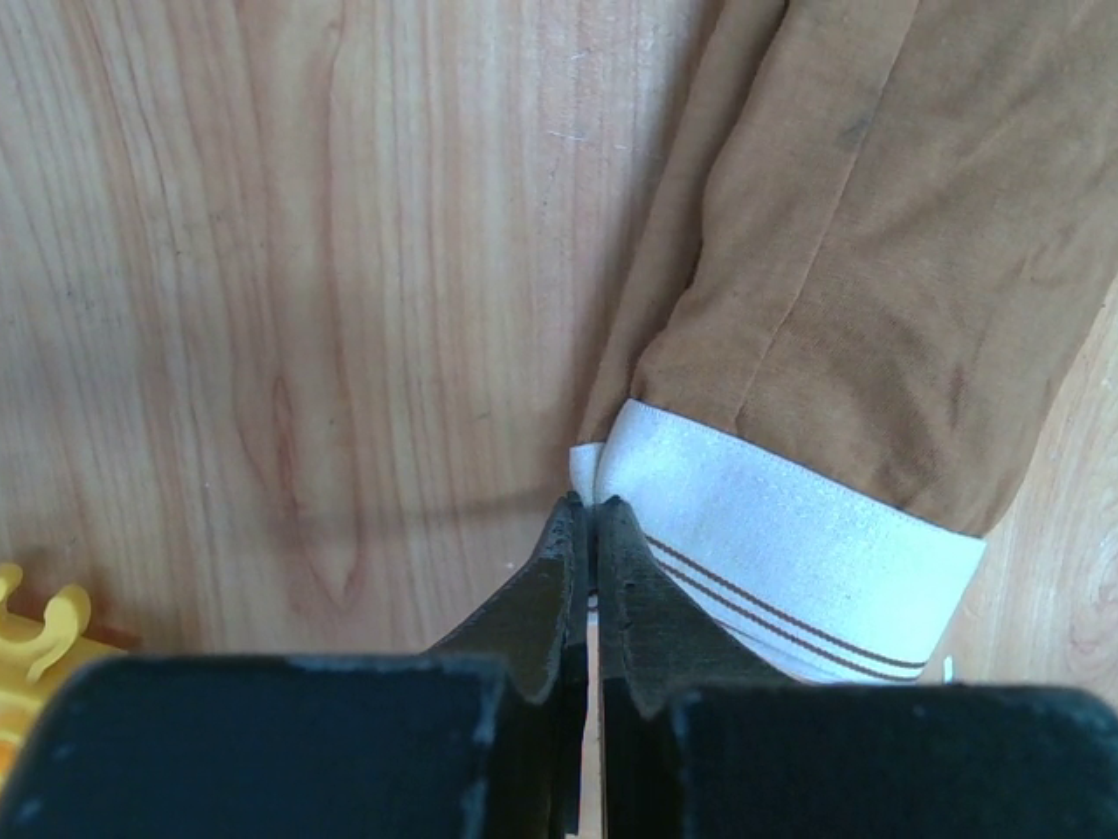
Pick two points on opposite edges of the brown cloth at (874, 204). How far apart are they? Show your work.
True span ≈ 8.2 cm
Endpoints: (676, 138), (1108, 283)
Apparent span = sqrt((1108 - 676)^2 + (283 - 138)^2) = 456 px
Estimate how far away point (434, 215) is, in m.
0.139
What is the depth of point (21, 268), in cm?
12.8
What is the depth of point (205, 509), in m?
0.145
